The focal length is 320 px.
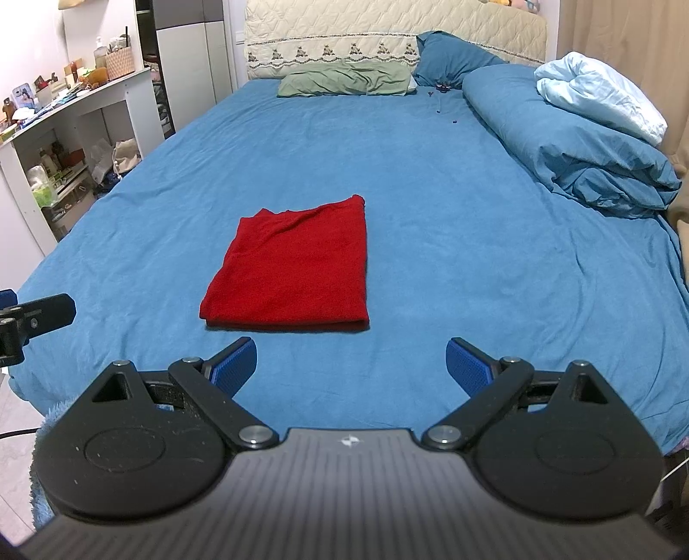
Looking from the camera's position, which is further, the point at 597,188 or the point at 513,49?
the point at 513,49

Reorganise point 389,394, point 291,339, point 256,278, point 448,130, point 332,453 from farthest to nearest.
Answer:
point 448,130
point 256,278
point 291,339
point 389,394
point 332,453

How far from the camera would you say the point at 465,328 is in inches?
16.09

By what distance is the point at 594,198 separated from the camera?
0.603 metres

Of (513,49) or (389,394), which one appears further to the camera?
(513,49)

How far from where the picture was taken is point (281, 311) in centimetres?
42.2

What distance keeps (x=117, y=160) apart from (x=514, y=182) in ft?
4.703

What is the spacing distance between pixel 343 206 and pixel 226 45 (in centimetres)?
181.2

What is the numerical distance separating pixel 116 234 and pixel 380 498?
756 millimetres

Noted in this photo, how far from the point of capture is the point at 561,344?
1.228 feet

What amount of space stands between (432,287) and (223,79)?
6.347ft

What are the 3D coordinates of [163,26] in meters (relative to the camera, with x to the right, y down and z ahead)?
(-0.845, -1.116, 0.942)

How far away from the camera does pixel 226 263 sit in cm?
48.1

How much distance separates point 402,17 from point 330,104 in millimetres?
790

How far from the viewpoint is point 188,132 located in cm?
100.1

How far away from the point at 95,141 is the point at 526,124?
1.677 metres

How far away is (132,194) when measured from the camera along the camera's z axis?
2.198 ft

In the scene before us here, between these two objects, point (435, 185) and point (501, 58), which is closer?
point (435, 185)

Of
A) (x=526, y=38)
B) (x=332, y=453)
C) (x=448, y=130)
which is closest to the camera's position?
(x=332, y=453)

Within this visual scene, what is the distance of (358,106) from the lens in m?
1.167

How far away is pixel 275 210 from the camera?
622 mm

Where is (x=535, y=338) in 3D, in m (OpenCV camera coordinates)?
(0.260, 0.094, 0.386)

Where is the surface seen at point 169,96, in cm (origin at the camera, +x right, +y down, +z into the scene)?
(-84.6, -82.7, 117.1)
